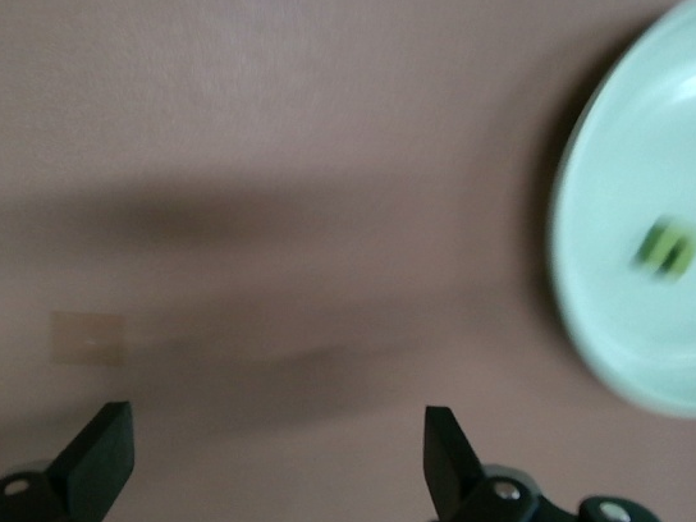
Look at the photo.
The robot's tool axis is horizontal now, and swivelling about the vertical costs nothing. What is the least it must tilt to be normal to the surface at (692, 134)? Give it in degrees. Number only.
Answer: 89
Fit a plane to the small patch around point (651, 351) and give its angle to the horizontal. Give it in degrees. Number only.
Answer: 24
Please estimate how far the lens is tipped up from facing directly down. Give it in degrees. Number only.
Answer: 18
